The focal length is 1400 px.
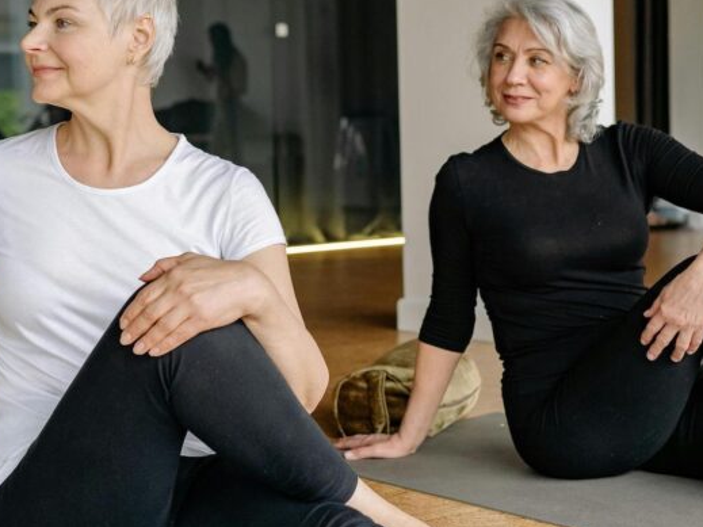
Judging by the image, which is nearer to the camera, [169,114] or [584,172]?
[584,172]

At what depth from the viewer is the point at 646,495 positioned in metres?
2.29

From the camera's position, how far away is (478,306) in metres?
4.49

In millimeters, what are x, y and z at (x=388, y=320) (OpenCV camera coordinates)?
(127, 197, 4839)

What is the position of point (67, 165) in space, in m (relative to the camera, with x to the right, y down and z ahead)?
(-0.36, -0.12, 1.78)

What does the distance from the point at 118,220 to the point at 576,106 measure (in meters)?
0.91

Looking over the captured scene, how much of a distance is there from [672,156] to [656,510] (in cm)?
59

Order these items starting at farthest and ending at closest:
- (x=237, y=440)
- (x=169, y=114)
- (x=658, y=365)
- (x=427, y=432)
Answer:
(x=169, y=114) → (x=427, y=432) → (x=658, y=365) → (x=237, y=440)

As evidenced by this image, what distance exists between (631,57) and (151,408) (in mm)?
7588

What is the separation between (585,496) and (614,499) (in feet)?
0.17

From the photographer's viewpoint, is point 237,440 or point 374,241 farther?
point 374,241

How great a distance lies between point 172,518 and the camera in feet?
5.84

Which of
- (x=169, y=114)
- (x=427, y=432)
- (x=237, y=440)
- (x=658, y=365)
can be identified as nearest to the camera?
(x=237, y=440)

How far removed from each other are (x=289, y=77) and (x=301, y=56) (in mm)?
162

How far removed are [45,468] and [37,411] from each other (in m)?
0.13

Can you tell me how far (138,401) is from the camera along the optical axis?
1576mm

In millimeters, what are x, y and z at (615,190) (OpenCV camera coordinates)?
(443, -123, 2333)

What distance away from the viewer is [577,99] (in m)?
2.31

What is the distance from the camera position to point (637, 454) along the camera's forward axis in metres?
2.30

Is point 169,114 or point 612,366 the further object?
point 169,114

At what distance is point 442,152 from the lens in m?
4.50

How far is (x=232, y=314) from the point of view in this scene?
5.15 ft

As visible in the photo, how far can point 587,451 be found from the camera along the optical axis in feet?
7.61
